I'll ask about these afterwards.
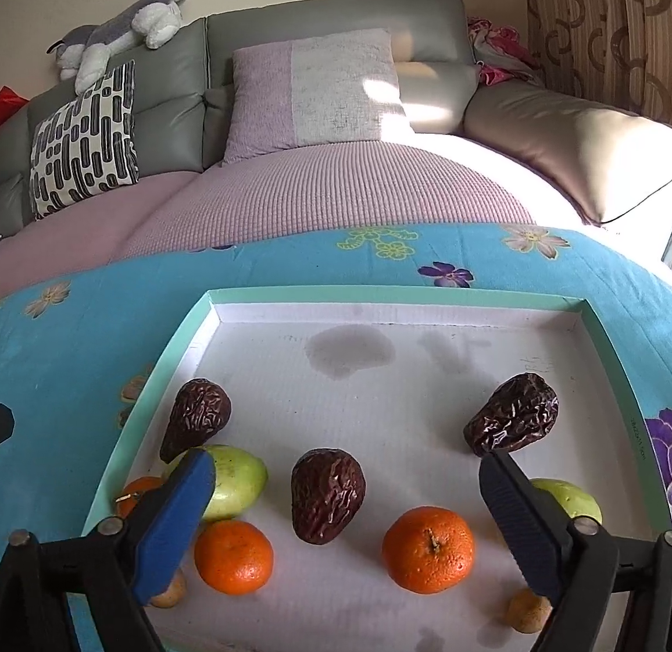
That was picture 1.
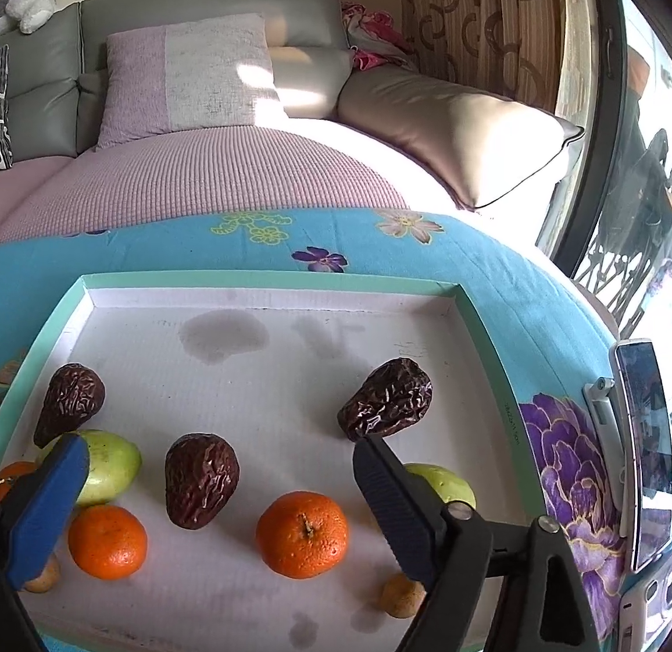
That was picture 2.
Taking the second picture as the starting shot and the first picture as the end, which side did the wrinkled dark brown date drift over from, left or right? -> left
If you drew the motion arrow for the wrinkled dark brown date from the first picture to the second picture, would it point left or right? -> left
